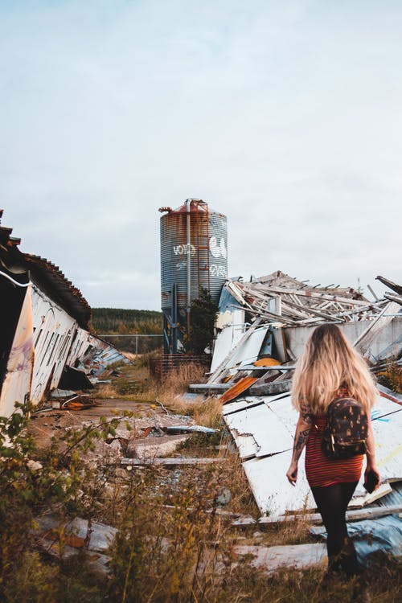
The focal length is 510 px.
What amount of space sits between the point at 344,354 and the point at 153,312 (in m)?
49.4

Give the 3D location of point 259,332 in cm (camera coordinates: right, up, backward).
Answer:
(165, -88, -1436)

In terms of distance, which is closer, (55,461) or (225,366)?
(55,461)

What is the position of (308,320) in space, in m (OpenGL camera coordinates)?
(2.72, -0.48, -12.82)

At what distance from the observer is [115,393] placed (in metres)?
14.9

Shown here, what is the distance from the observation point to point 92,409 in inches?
445

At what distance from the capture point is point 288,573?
3365mm

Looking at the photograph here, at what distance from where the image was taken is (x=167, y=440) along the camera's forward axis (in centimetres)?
809

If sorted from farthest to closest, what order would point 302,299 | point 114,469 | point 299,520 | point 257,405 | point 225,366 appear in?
point 302,299
point 225,366
point 257,405
point 114,469
point 299,520

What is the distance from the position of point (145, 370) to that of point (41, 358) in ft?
38.0

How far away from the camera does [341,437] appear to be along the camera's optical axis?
3162 mm

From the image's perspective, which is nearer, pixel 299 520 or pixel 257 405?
pixel 299 520

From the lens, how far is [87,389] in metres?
15.9

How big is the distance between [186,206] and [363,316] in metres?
11.9

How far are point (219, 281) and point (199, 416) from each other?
11457mm

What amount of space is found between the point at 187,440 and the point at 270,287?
9946 millimetres

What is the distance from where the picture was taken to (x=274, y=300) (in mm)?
15500

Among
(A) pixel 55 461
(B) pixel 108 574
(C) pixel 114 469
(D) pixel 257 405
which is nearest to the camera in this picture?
(B) pixel 108 574

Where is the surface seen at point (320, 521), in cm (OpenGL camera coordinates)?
(113, -208, -480)

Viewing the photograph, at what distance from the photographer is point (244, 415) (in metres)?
8.97

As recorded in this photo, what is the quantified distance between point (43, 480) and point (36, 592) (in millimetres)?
621

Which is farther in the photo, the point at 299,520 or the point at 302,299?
the point at 302,299

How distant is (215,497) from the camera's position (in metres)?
3.16
